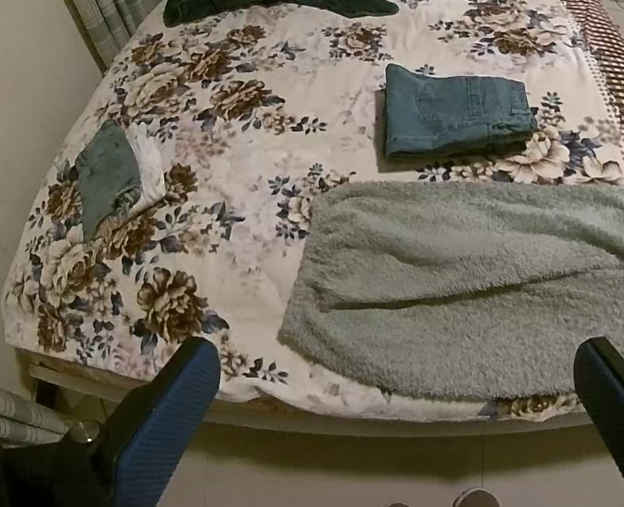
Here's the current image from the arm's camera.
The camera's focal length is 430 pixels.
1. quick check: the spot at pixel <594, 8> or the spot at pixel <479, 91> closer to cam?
the spot at pixel <479, 91>
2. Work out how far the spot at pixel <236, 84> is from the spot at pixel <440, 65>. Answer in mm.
607 mm
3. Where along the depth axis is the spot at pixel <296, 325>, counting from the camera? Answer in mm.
748 mm
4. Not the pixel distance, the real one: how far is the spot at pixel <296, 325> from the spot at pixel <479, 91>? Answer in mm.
663 mm
